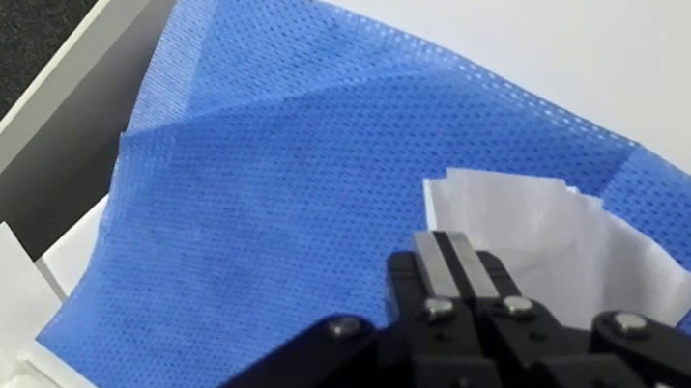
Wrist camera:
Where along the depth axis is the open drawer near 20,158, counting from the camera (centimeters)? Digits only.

46.7

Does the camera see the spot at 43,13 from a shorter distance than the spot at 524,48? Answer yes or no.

No

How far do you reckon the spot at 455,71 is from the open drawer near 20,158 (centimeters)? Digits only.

35.8

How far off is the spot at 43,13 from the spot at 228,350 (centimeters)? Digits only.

138.0

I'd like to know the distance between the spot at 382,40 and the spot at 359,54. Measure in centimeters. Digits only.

1.1

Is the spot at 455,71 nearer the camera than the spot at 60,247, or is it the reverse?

spot at 455,71

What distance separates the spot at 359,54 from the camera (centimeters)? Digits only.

25.8

